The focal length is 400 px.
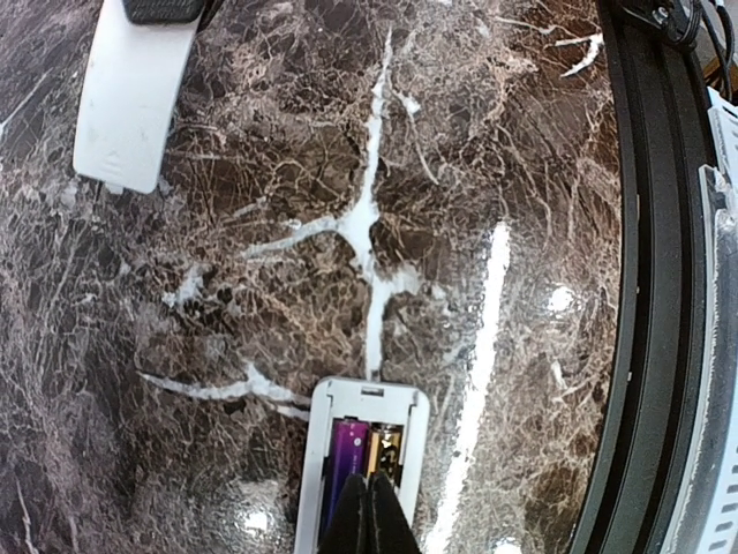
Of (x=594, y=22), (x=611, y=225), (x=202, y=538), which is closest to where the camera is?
(x=202, y=538)

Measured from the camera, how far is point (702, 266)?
14.3 cm

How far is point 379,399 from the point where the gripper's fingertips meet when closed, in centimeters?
2.9

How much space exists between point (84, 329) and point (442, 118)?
171mm

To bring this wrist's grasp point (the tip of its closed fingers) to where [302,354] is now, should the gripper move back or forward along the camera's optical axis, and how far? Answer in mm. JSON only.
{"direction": "forward", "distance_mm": 42}

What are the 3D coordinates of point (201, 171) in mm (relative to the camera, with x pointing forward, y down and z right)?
(146, -43, -63)

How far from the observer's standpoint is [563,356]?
0.444ft

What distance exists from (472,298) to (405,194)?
0.150ft

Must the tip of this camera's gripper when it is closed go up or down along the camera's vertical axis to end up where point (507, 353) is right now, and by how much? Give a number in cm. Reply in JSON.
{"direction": "up", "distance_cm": 2.7}

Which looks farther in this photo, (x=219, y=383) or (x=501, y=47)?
(x=501, y=47)

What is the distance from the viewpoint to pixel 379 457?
0.359 ft

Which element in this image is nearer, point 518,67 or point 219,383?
point 219,383

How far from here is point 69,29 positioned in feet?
0.542

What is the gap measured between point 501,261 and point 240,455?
119 mm

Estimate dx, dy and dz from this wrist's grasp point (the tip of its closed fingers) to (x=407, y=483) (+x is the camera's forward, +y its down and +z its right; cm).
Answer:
(1.5, 0.7, 1.2)

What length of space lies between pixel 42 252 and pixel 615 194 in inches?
10.20

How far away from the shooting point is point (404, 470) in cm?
10.8

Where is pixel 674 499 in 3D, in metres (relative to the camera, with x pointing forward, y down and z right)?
(0.122, 0.102, 0.145)

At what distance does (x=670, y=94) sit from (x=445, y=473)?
9.24 inches

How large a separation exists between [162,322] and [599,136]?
0.671 feet

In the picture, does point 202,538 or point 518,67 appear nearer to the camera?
point 202,538

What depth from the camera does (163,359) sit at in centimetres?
13.2

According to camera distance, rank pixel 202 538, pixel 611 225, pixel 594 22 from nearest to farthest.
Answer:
pixel 202 538 < pixel 611 225 < pixel 594 22

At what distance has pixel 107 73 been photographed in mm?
65

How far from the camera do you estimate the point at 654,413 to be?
0.131 metres

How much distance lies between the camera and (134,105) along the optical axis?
0.070 m

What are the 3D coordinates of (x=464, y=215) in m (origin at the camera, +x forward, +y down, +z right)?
(0.145, -0.024, 0.040)
